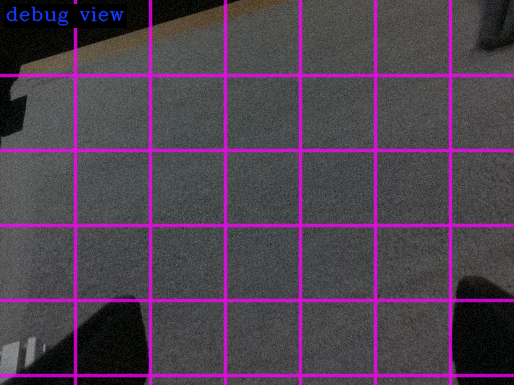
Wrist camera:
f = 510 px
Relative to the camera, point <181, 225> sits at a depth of 42.8 cm.
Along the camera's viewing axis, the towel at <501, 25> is 50.9 cm out.
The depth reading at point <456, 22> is 55.1 cm.
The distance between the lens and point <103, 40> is 69.3 cm.
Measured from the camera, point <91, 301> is 39.1 cm away.
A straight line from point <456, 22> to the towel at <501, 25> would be 5.4 cm long.
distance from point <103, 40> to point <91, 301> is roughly 42.4 cm
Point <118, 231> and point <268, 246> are 13.5 cm apart.
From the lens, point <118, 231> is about 43.7 cm away.
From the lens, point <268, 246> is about 39.3 cm away.
